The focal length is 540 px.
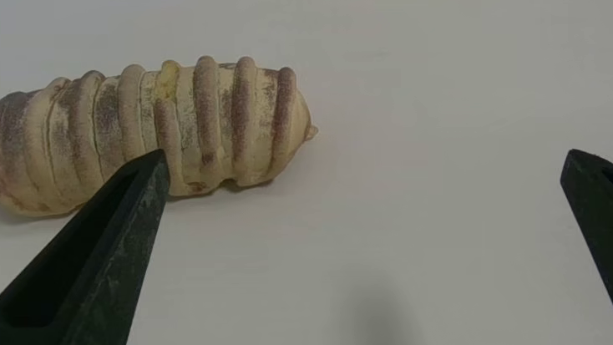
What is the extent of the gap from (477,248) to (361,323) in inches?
2.26

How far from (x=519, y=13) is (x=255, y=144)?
8.26 inches

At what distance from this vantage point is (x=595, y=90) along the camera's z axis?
27.8 cm

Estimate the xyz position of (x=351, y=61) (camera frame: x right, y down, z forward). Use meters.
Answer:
(0.026, -0.064, 0.313)

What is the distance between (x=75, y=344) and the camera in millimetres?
76

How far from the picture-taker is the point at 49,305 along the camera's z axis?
82mm

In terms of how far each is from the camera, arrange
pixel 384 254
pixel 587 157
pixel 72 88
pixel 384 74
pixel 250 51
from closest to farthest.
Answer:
pixel 587 157, pixel 384 254, pixel 72 88, pixel 384 74, pixel 250 51

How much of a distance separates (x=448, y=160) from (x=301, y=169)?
0.068 metres

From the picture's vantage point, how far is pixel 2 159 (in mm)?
222

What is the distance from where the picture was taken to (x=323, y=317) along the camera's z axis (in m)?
0.196

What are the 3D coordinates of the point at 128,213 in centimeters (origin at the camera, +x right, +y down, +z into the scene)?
(-3.3, 0.8, 10.0)

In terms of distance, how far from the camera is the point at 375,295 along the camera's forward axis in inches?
7.94

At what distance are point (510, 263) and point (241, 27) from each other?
0.227m

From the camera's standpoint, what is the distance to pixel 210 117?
22.4 cm

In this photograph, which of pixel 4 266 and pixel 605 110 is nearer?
pixel 4 266

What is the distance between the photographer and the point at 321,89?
0.969 ft

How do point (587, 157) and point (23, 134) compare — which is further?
point (23, 134)

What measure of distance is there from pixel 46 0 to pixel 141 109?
0.761 feet

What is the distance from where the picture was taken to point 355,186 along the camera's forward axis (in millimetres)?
242

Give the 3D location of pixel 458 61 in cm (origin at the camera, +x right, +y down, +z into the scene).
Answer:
(8.7, -6.3, 30.5)

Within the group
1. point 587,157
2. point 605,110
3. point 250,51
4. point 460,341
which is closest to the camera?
point 587,157

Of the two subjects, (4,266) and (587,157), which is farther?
(4,266)

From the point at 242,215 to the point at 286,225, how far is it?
0.020m
